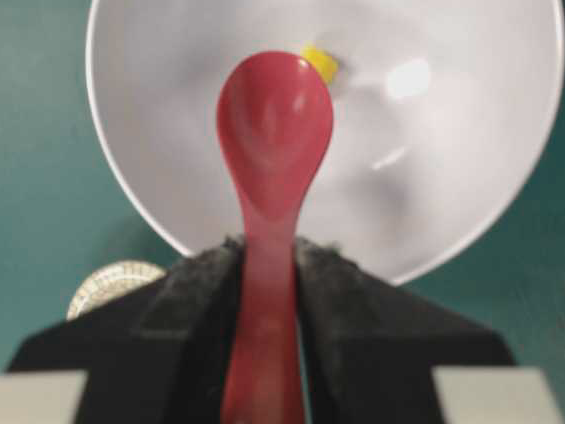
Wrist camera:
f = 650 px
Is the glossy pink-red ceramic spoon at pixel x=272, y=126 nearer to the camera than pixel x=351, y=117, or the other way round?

glossy pink-red ceramic spoon at pixel x=272, y=126

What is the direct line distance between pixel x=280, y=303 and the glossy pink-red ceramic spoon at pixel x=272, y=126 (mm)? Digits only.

52

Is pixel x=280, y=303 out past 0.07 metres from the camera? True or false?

True

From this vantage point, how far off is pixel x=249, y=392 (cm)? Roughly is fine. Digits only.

12

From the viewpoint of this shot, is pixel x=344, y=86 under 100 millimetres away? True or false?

False

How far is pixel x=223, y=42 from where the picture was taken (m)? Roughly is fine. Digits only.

0.25

